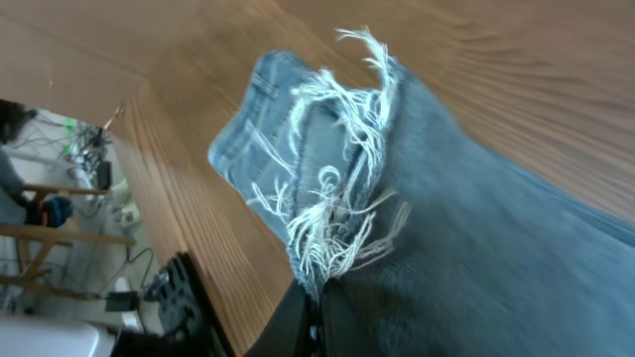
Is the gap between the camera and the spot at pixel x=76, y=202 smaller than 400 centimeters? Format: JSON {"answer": true}
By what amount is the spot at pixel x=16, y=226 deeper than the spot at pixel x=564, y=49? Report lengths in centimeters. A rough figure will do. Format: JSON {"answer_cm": 148}
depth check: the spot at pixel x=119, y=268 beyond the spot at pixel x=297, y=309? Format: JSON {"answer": true}
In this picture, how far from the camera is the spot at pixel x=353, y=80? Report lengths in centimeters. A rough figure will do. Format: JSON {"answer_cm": 43}
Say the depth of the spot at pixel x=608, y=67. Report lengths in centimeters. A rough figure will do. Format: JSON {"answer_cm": 30}
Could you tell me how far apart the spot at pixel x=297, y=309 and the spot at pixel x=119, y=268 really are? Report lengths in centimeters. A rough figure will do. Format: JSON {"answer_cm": 246}
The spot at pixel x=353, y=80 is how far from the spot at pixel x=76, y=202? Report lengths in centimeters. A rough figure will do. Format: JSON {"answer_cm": 298}
